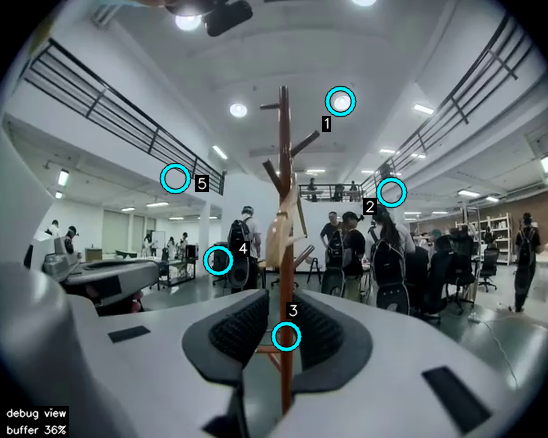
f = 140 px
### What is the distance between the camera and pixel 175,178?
3.29 meters

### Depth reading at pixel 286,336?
0.27 meters

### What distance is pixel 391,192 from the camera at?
3.67 meters

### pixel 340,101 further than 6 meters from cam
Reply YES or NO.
NO

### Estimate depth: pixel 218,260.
3.97 meters

